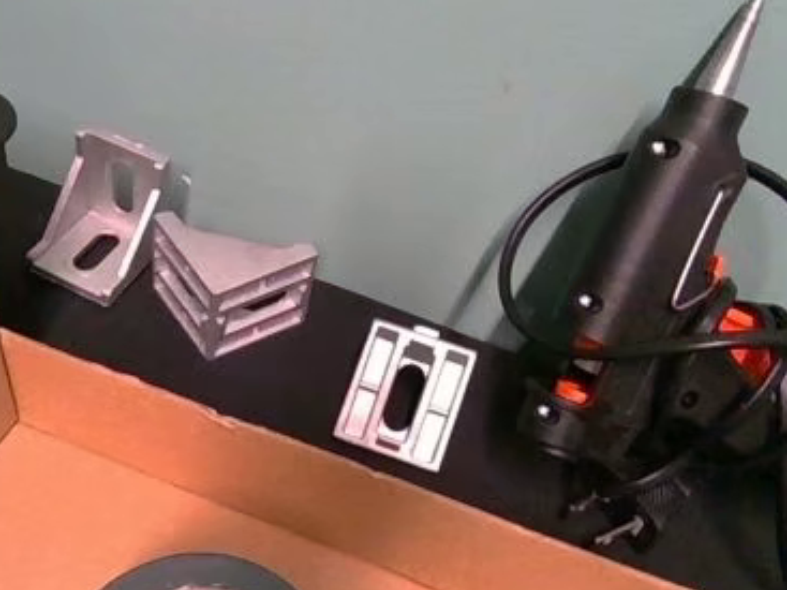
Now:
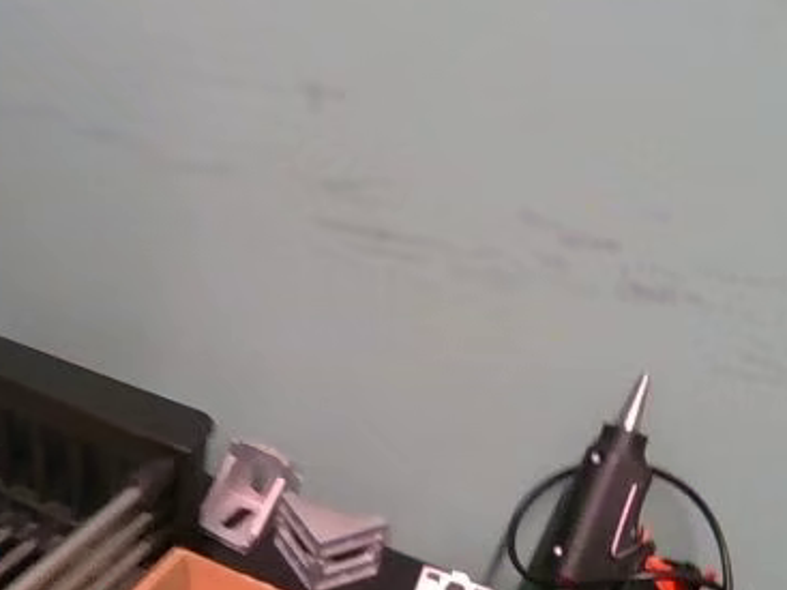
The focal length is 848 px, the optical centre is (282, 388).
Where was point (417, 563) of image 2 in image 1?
[364, 304]
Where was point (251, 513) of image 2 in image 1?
[116, 242]
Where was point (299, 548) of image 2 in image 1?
[186, 296]
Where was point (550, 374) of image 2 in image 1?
[584, 1]
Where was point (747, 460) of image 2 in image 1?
out of view
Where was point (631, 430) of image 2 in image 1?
[721, 96]
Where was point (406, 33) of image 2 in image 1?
out of view
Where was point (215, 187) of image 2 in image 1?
out of view
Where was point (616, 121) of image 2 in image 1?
out of view
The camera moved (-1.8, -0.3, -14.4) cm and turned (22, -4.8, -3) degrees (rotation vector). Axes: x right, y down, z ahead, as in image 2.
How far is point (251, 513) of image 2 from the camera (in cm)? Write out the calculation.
Same point in image 1: (116, 242)
Lens distortion: small
With the camera's turn undone = (116, 242) rotated by (-22, 4.8, 3) degrees = (188, 565)
Disparity in x = 188 - 251 = -63 px
Pixels from centre = 188 - 282 = -94 px
Depth = (focal length × move right - pixels from centre × move ahead) / disparity = (848 × (-1.8) - (-94) × (-14.4)) / (-63) = (-1526.4 - 1353.6) / (-63) = -2880 / (-63) = 45.7 cm
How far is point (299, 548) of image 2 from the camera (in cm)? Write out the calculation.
Same point in image 1: (186, 296)
Lens distortion: small
With the camera's turn undone = (186, 296) rotated by (-22, 4.8, 3) degrees = (253, 624)
Disparity in y = 624 - 548 = 76 px
Pixels from centre = 624 - 388 = 236 px
Depth = (focal length × move down - pixels from centre × move ahead) / disparity = (848 × (-0.3) - 236 × (-14.4)) / 76 = (-254.4 - (-3398.4)) / 76 = 3144 / 76 = 41.4 cm
